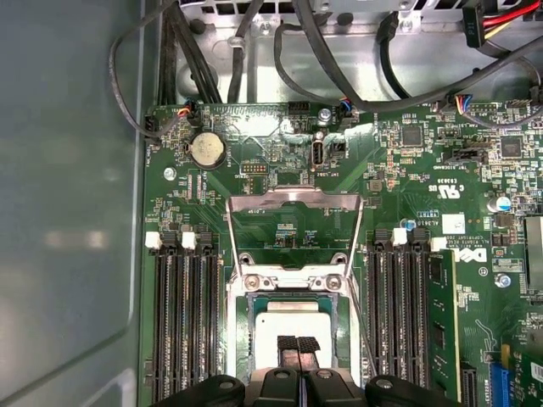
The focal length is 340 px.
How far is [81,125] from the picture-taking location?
14.7 centimetres

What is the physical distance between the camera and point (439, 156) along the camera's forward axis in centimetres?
19.9

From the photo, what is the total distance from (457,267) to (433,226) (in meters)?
0.027

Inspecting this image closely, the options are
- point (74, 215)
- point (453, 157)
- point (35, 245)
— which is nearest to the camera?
point (35, 245)

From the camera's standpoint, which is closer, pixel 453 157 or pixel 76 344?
pixel 76 344

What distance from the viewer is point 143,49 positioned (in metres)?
0.207

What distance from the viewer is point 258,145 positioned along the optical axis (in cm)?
20.5

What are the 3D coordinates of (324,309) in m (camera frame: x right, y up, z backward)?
(0.030, -0.057, -0.189)

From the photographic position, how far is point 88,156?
6.02 inches

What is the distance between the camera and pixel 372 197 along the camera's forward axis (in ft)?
0.651

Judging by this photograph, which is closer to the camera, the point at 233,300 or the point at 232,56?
the point at 233,300

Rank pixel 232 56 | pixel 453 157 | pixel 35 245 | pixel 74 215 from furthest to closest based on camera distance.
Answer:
pixel 232 56 > pixel 453 157 > pixel 74 215 > pixel 35 245

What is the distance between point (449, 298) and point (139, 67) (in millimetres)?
216

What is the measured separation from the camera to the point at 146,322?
197mm

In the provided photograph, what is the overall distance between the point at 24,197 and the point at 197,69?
0.143m

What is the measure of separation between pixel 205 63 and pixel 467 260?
0.204 m

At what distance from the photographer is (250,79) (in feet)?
0.734

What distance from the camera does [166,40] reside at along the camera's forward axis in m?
0.226

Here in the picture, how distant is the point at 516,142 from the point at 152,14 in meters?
0.226

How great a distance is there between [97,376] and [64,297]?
50 mm

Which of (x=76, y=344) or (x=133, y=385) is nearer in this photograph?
(x=76, y=344)

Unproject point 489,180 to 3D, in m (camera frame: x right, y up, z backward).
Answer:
(0.128, 0.017, -0.196)

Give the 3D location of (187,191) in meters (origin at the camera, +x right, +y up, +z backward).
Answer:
(-0.051, 0.010, -0.204)
